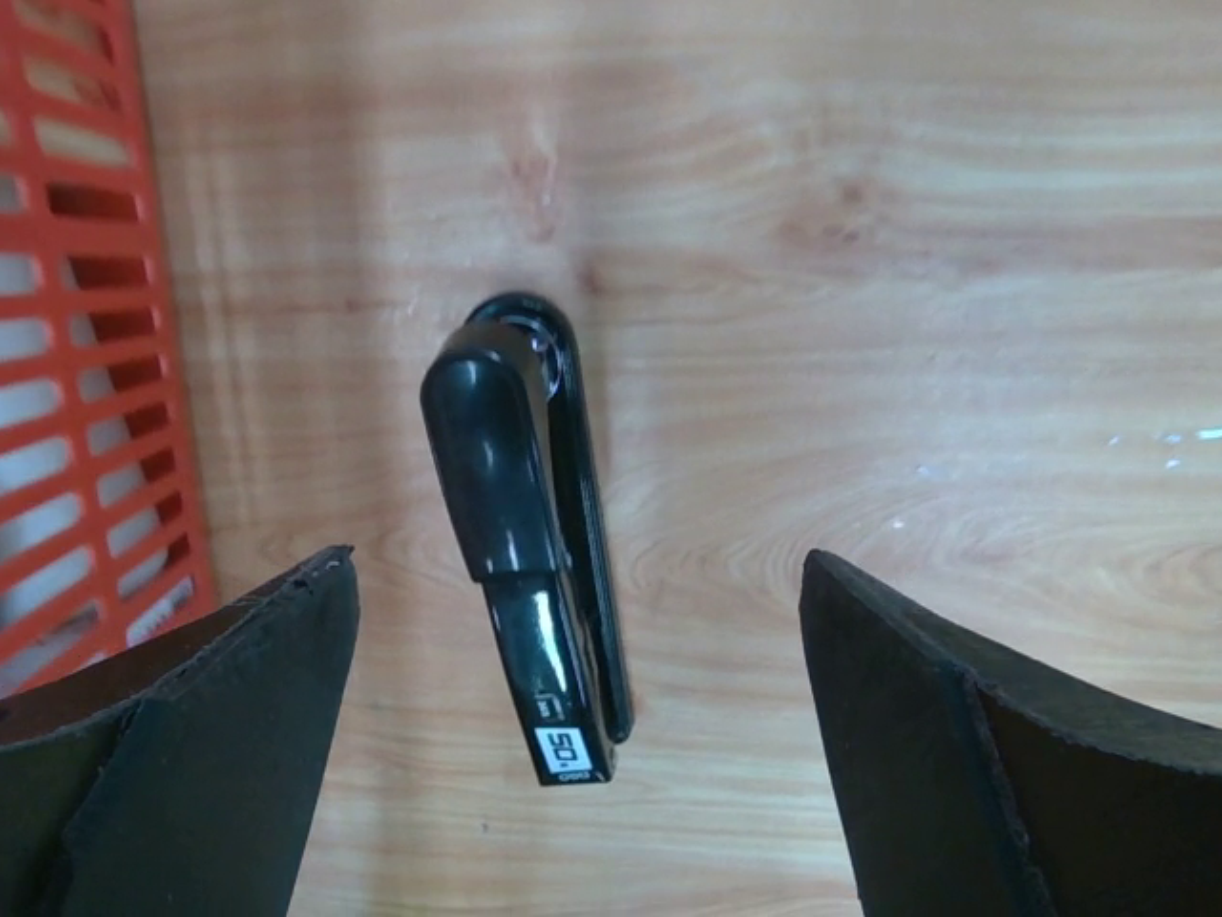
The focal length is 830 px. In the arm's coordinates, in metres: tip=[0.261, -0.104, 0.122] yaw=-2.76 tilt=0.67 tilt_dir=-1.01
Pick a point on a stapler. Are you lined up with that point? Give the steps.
Stapler: at (524, 535)
Going straight down, the gripper lands at: (628, 439)
Gap right in the image ≈ -0.022 m
Gap up in the image ≈ -0.014 m
Image right, in the arm's axes = (cos(yaw), sin(yaw)) = (cos(-2.76), sin(-2.76)) = (-0.928, -0.372)
Image up, in the arm's axes = (-sin(yaw), cos(yaw)) = (0.372, -0.928)
Move = gap right × image right + gap up × image up = -0.022 × (-0.928, -0.372) + (-0.014) × (0.372, -0.928) = (0.015, 0.021) m
Target = tip + move = (0.261, -0.104) + (0.015, 0.021) = (0.276, -0.083) m
Length of the move = √(0.015² + 0.021²) = 0.026 m
Lined up (within 0.02 m)? 0.026 ≥ 0.02, so no
